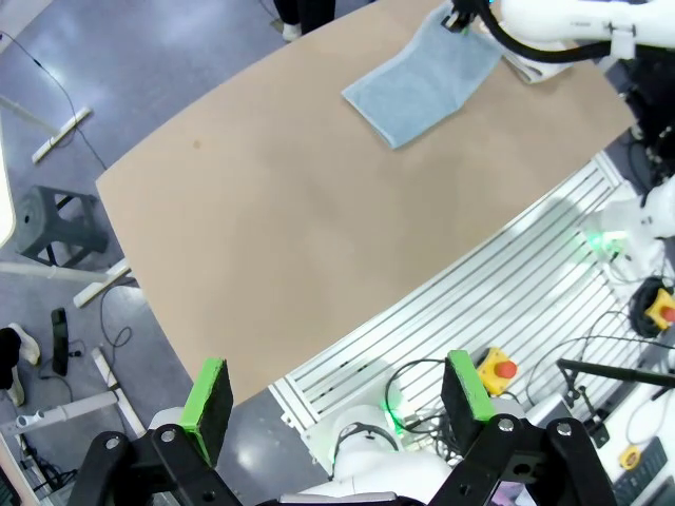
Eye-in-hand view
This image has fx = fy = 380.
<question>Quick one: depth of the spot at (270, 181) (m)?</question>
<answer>approx. 0.733 m</answer>
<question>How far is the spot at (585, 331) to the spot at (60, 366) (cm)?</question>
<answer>approx. 222.2 cm</answer>
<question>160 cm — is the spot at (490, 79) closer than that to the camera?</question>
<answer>yep</answer>
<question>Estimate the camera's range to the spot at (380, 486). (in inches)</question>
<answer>approx. 16.7 in</answer>
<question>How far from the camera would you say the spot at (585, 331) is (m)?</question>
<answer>approx. 0.794 m</answer>
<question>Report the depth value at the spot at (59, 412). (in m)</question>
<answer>approx. 1.106 m</answer>
